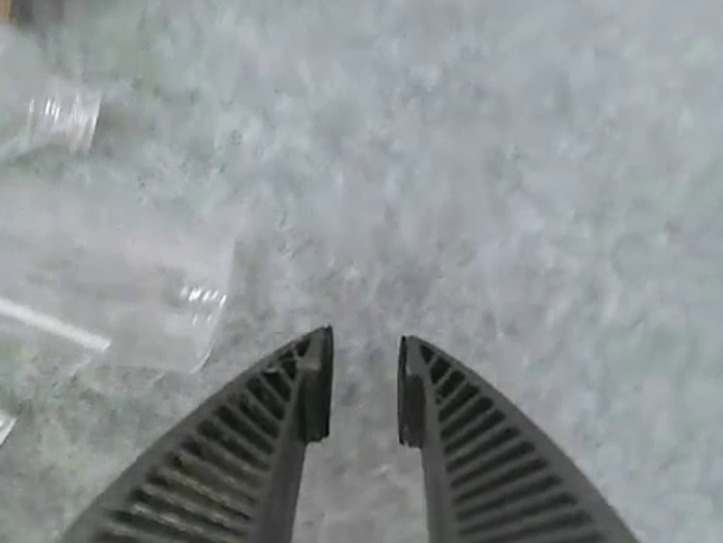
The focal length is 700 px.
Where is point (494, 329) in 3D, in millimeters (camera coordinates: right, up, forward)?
(50, -22, 260)

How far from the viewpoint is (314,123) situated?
0.842 ft

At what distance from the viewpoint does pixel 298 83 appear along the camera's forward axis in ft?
0.852

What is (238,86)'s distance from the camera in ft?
0.821

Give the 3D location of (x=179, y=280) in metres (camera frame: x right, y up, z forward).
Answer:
(-0.056, -0.002, 0.220)

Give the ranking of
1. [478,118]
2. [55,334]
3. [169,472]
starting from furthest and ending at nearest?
[478,118]
[55,334]
[169,472]

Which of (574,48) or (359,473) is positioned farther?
(574,48)

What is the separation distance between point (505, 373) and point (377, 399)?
0.053 m

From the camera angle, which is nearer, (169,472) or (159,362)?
(169,472)

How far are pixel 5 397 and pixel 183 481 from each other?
0.122 m

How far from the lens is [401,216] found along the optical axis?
25.9 cm

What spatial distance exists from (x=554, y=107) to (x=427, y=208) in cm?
9.1

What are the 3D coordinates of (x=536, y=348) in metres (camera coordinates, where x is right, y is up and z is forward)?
(0.067, -0.029, 0.265)

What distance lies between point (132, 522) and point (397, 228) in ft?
0.589

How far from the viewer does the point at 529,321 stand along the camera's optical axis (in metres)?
0.268

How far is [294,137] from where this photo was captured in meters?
0.252

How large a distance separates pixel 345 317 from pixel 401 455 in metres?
0.048

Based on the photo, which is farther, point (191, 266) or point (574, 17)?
point (574, 17)

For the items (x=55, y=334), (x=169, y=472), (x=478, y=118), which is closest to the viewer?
(x=169, y=472)

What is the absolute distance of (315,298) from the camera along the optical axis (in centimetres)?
23.5

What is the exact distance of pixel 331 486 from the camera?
0.218 metres

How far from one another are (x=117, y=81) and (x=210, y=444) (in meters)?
0.169

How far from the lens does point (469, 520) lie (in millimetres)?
87
